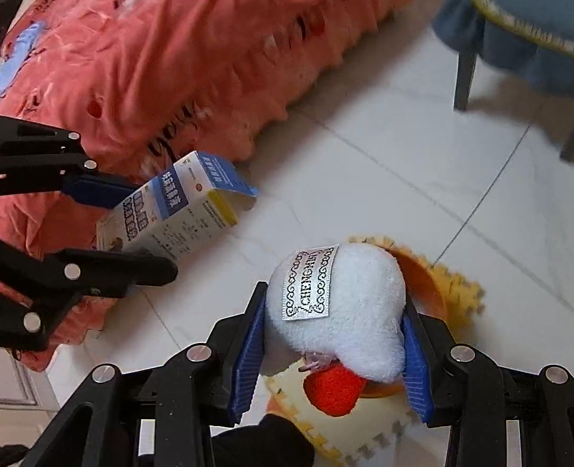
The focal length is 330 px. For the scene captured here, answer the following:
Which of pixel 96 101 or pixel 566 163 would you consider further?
pixel 566 163

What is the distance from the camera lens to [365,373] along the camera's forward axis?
91mm

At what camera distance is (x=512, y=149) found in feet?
2.37

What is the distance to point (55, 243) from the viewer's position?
2.102 ft

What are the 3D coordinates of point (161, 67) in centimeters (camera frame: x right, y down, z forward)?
(-26.6, -32.8, 57.2)

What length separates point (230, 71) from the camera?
0.69m

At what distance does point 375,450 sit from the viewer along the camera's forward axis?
61.3 cm

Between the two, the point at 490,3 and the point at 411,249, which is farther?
the point at 411,249

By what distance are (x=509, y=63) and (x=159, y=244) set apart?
75.0cm

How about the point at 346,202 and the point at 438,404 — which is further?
the point at 346,202

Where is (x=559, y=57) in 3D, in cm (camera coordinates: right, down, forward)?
(52.3, -33.7, 39.9)

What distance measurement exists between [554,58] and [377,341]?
69.6 centimetres

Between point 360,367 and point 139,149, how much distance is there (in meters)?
0.72

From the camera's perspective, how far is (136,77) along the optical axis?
557mm

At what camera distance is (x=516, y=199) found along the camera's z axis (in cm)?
68.5

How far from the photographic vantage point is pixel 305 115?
0.98 meters

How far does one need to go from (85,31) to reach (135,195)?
909 millimetres

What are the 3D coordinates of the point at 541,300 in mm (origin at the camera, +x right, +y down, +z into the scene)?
(592, 173, 592)

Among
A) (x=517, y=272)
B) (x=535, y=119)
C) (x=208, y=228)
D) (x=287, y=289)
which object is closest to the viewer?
(x=287, y=289)

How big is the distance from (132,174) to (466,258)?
0.82 metres

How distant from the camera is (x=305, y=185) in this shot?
2.961ft

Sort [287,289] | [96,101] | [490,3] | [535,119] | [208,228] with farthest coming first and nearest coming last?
1. [535,119]
2. [96,101]
3. [490,3]
4. [208,228]
5. [287,289]

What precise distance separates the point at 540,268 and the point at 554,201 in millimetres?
191
